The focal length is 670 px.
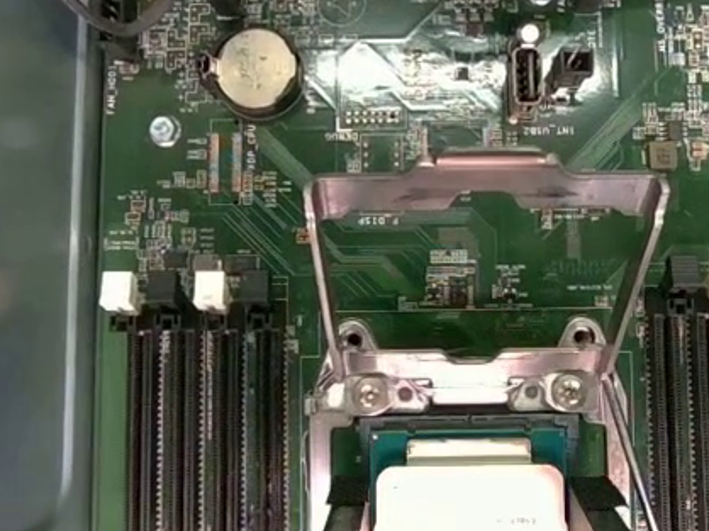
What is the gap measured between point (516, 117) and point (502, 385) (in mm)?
65

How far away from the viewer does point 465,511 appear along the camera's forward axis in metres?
0.144

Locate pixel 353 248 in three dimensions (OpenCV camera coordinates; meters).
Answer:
(0.000, -0.004, 0.166)

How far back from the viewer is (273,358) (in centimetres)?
16.4

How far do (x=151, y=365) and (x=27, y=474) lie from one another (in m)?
0.033

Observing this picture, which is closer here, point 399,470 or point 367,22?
point 399,470

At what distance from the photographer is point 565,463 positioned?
147 millimetres

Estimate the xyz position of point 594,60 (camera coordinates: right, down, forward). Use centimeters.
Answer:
(6.0, -5.2, 16.2)

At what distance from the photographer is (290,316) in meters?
0.167

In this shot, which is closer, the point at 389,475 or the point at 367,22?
the point at 389,475

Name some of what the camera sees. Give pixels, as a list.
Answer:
- cpu cover [480, 175]

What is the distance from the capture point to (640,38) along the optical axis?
161mm

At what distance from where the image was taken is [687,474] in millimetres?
152

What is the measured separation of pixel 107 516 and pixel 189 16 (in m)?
0.124

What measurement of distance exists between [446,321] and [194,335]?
0.060 m

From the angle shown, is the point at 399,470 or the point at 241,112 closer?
the point at 399,470

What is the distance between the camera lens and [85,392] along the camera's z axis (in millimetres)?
167

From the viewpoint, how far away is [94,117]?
0.173 metres
